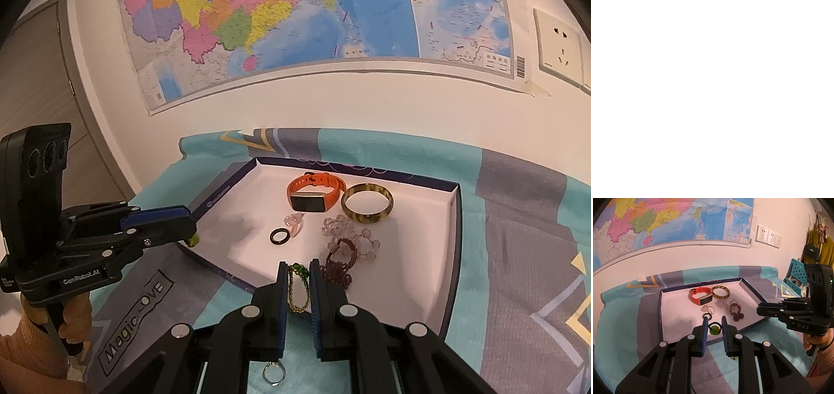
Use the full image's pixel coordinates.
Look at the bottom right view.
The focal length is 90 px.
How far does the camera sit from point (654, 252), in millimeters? ~243 mm.
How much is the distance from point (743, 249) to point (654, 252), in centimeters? ~36.7 cm.
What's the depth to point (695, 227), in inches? ~9.7 in.
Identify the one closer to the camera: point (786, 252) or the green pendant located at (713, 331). The green pendant located at (713, 331).
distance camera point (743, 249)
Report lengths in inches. ~14.8 in.
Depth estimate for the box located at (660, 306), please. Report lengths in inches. ~8.3 in.
